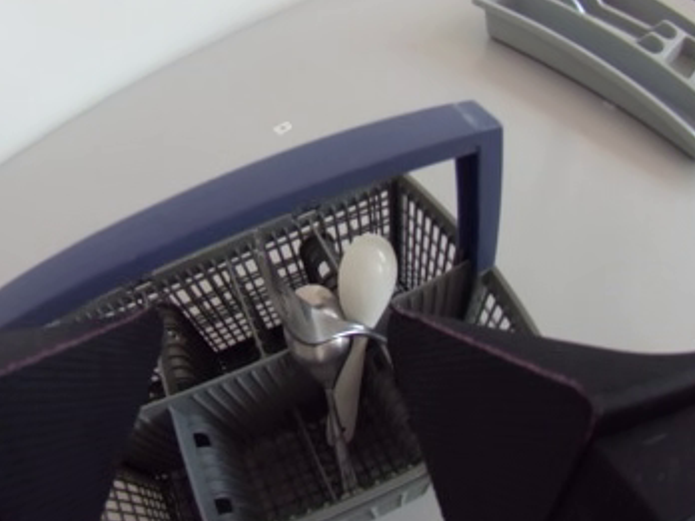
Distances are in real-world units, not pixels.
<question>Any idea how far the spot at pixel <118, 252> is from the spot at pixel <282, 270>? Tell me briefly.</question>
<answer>About 12.5 centimetres, straight-line.</answer>
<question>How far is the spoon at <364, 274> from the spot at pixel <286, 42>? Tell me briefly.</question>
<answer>Looks like 50.6 centimetres.</answer>
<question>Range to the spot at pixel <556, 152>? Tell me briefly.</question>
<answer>It's about 40.2 centimetres away.</answer>
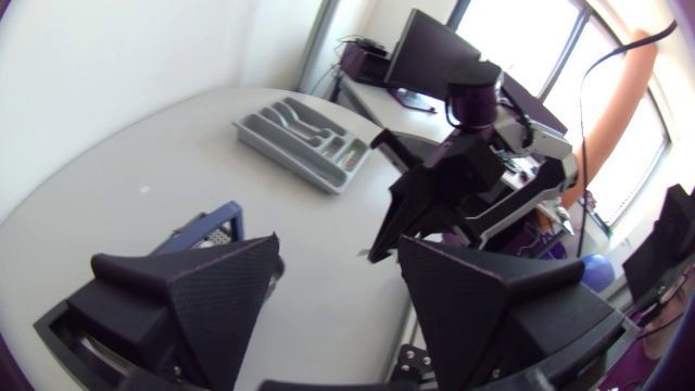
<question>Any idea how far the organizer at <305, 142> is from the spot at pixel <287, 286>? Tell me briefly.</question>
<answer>About 39.5 centimetres, straight-line.</answer>
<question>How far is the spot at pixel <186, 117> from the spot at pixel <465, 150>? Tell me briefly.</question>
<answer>Looks like 76.0 centimetres.</answer>
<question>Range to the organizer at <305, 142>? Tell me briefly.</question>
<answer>It's about 67.7 centimetres away.</answer>
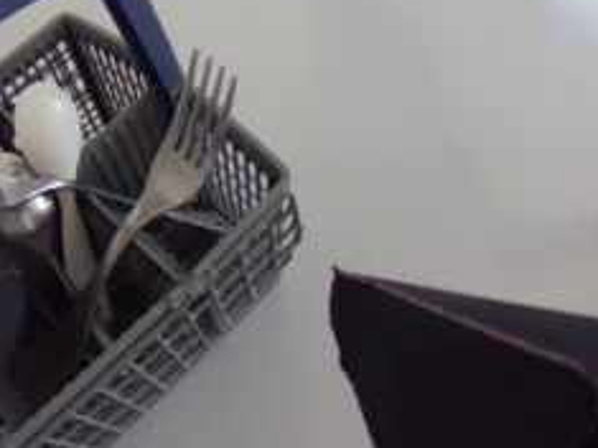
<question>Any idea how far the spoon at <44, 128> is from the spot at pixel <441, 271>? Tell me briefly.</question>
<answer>About 23.1 centimetres, straight-line.</answer>
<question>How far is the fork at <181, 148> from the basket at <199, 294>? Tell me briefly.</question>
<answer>Looks like 5.8 centimetres.</answer>
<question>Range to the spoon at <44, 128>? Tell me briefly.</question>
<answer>It's about 20.1 centimetres away.</answer>
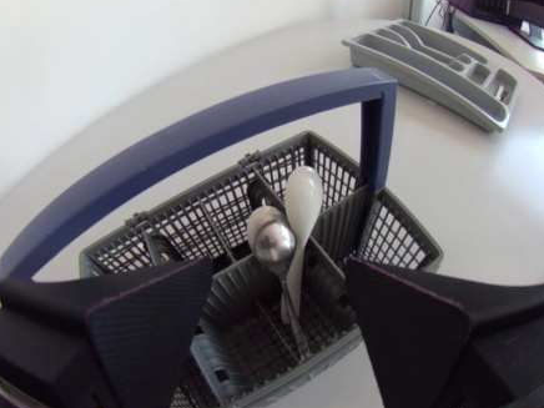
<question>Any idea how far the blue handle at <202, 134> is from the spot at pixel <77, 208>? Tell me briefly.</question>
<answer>About 5.0 centimetres, straight-line.</answer>
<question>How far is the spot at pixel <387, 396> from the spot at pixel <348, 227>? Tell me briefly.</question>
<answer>Looks like 15.8 centimetres.</answer>
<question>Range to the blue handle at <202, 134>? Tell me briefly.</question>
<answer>It's about 8.7 centimetres away.</answer>
